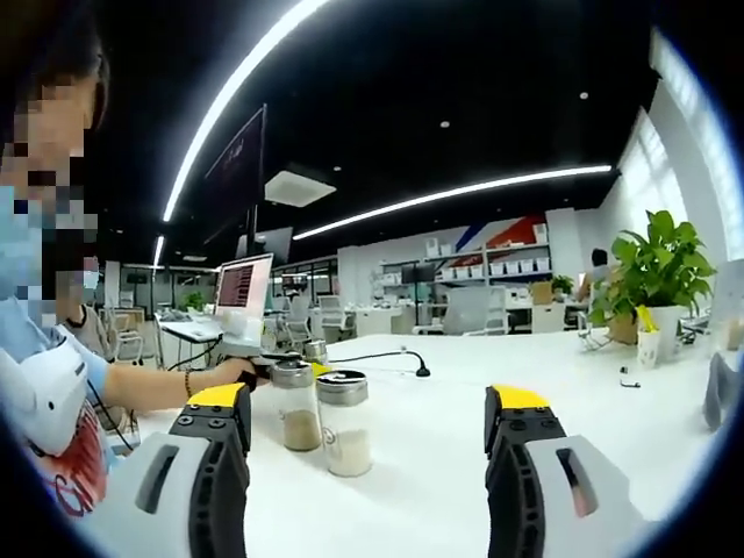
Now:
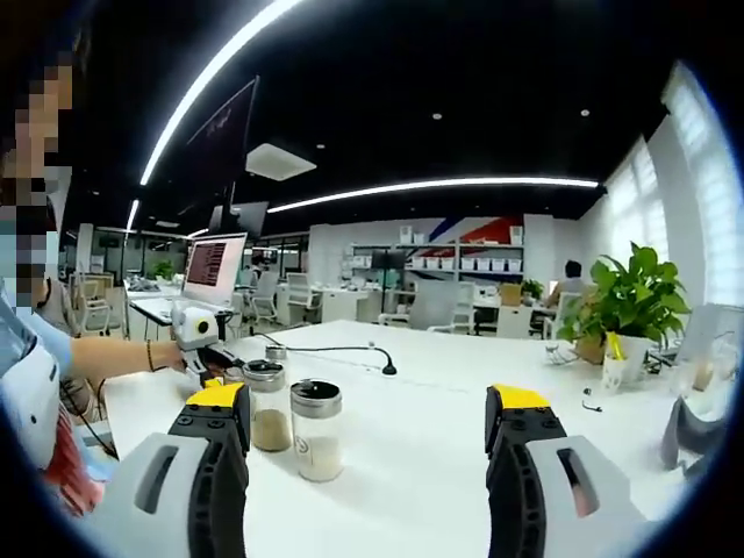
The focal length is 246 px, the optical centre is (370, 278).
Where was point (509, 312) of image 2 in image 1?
[542, 310]
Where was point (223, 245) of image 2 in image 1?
[251, 267]
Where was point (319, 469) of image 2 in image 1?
[346, 462]
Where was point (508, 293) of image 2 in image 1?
[539, 292]
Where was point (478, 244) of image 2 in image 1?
[504, 248]
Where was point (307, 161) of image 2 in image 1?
[326, 184]
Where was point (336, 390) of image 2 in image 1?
[362, 375]
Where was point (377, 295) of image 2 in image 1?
[410, 311]
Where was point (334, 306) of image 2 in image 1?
[368, 325]
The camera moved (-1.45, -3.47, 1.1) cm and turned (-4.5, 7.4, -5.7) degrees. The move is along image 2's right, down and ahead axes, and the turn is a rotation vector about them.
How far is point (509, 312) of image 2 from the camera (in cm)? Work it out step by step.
Same point in image 1: (542, 310)
Lens distortion: too large to triangulate
Estimated depth ≈ 244.0 cm
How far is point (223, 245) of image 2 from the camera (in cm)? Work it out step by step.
Same point in image 1: (251, 267)
Lens distortion: too large to triangulate
Estimated depth ≈ 74.6 cm
